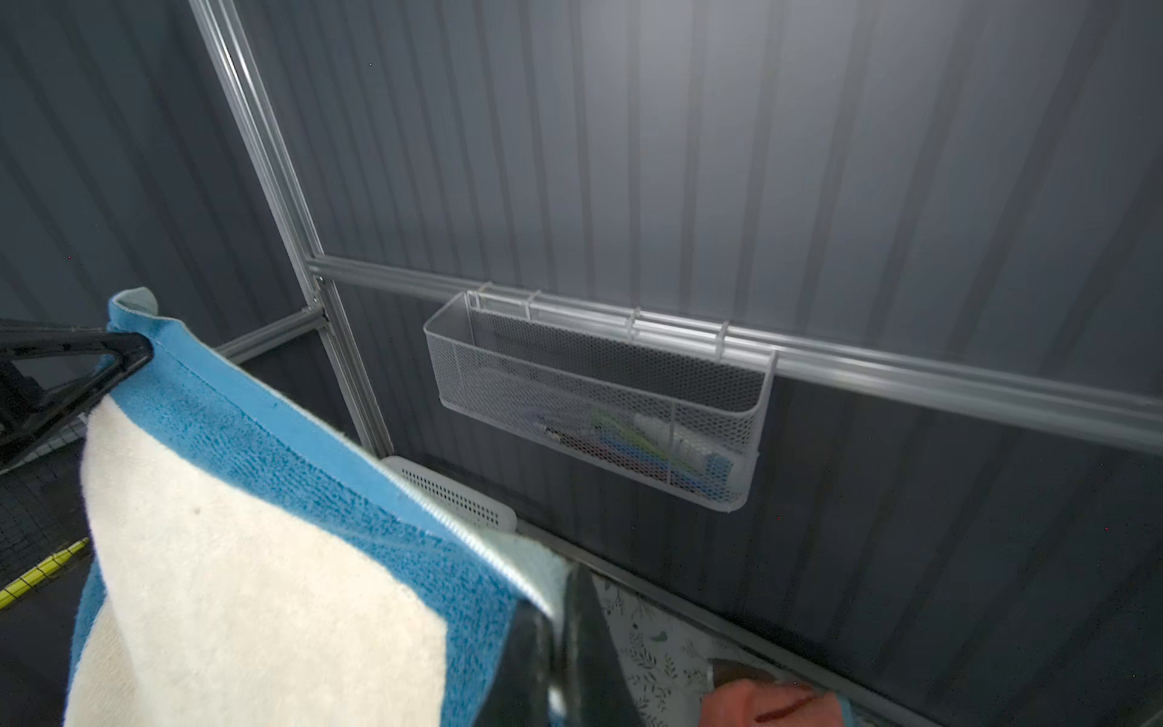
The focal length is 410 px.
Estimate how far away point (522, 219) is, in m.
0.507
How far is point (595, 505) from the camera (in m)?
0.694
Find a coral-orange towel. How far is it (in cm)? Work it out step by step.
Position in the image: (745, 703)
Opposite edges: (702, 703), (848, 703)
Size in pixels = 848 - 702 = 146 px
Actual size ≈ 16.2 cm
Distance = focal length * actual size / size in pixels = 410 * 16.2 / 146 = 45.5 cm
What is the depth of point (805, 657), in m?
0.592
